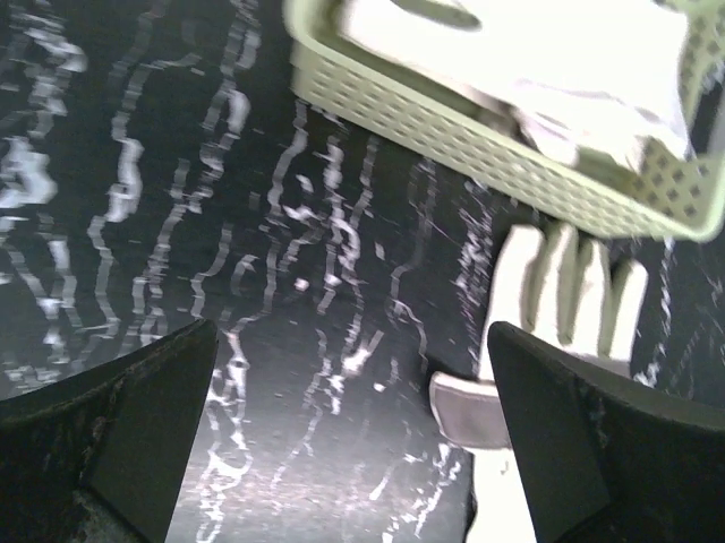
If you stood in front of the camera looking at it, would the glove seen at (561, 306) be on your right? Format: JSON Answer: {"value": "no"}
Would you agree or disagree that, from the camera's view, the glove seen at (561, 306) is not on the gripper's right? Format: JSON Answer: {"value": "disagree"}
